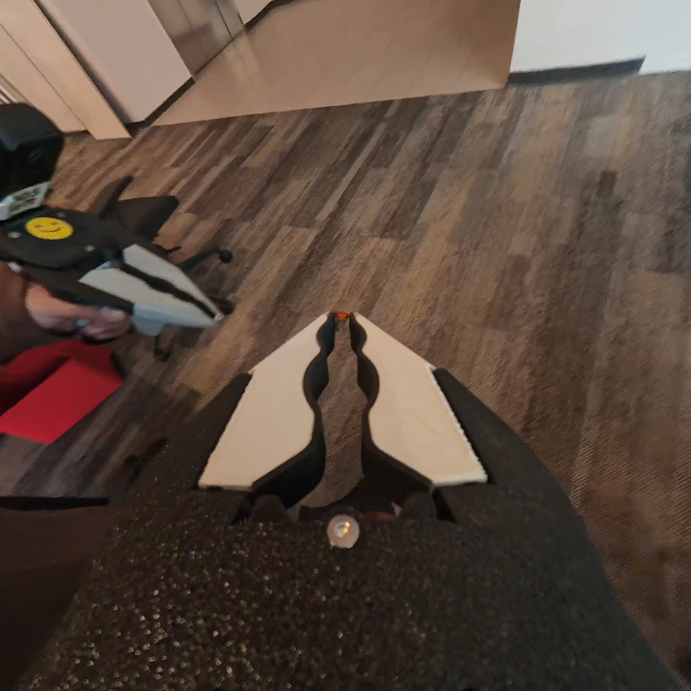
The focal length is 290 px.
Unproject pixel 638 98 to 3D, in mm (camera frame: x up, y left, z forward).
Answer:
(1122, -1332, 1319)

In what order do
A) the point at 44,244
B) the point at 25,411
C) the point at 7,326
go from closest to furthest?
the point at 44,244 < the point at 7,326 < the point at 25,411

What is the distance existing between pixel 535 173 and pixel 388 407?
1.673 metres

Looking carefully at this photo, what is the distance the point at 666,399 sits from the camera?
0.791 m

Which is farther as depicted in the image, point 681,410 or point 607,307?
point 607,307

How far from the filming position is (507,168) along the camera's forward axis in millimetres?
1363

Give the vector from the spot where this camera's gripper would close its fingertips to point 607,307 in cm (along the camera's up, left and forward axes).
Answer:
(11.1, -85.7, 79.5)

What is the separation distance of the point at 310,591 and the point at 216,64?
527.1cm

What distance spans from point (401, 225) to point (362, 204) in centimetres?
29.3

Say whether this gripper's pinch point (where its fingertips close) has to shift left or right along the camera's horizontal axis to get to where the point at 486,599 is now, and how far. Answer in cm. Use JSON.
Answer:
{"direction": "right", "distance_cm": 2.2}

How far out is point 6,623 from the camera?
0.168 metres

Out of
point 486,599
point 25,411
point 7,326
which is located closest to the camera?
point 486,599

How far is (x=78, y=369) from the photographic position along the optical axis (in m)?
1.255

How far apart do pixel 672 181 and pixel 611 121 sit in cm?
45.7

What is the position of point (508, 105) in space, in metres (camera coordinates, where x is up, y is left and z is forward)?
(1.299, -0.884, 1.570)

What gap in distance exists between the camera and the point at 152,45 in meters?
3.093

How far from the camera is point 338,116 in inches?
81.47

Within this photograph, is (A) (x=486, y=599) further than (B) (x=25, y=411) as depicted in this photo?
No

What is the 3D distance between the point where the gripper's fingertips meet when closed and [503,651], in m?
0.128

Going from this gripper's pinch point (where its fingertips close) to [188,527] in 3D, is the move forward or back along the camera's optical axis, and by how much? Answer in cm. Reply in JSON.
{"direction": "back", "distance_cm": 9.7}

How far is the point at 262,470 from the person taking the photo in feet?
0.215

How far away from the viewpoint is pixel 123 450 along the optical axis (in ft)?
4.091

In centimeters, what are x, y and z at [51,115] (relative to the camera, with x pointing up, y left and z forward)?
(298.9, 382.3, 377.1)

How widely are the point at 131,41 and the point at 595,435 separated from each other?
16.032ft

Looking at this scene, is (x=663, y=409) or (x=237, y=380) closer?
(x=237, y=380)

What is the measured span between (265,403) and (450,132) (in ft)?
6.681

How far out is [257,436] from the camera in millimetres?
74
